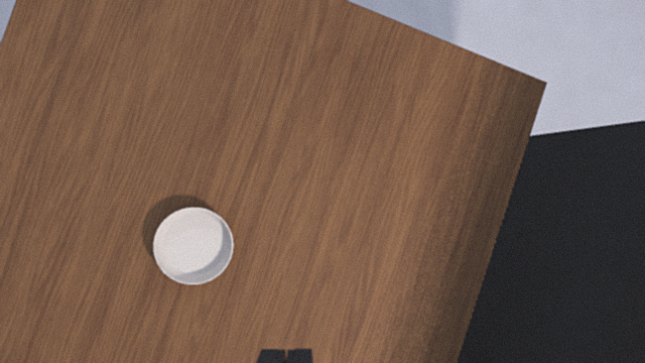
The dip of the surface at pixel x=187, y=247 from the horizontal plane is 0 degrees.
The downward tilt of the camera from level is 81 degrees.
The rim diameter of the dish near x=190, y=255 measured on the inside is 0.08 m.
